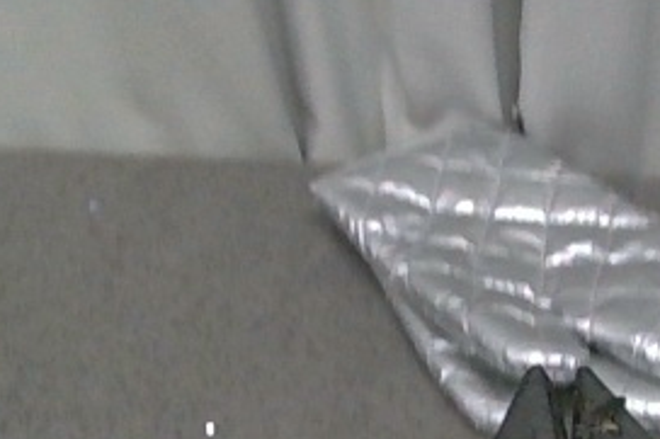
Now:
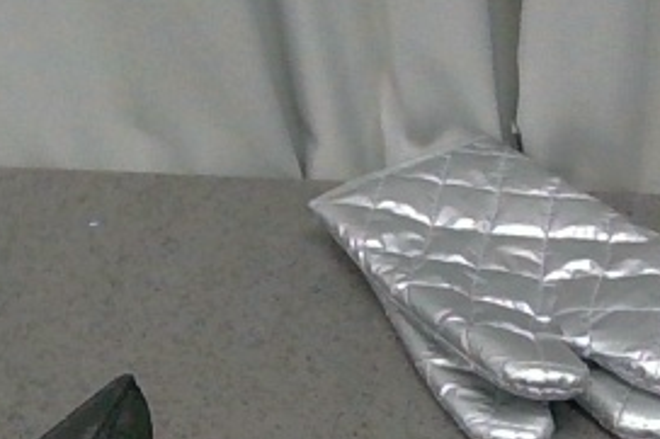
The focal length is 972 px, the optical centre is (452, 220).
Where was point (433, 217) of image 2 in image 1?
[434, 199]
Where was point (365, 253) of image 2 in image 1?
[365, 235]
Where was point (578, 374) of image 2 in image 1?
[579, 358]
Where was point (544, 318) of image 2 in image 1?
[545, 301]
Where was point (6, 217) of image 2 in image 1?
[5, 199]
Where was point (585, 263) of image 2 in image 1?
[587, 246]
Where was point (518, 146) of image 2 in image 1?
[519, 129]
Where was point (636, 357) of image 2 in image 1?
[638, 341]
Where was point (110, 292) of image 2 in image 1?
[109, 274]
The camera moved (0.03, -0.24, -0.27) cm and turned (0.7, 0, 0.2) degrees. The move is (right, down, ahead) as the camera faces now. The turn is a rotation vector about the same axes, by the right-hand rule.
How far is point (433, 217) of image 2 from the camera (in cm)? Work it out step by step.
In image 1: (434, 199)
Lens distortion: small
Without the rotation = (434, 199) rotated by (-0.7, 0, -0.2) degrees = (434, 211)
Disparity in y = 211 − 217 = -6 px, too small to triangulate
Depth by eye ≈ 59.7 cm
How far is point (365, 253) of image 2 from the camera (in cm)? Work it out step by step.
In image 1: (365, 235)
Lens distortion: small
Without the rotation = (365, 235) rotated by (-0.7, 0, -0.2) degrees = (365, 247)
Disparity in y = 247 − 253 = -6 px, too small to triangulate
Depth by eye ≈ 56.6 cm
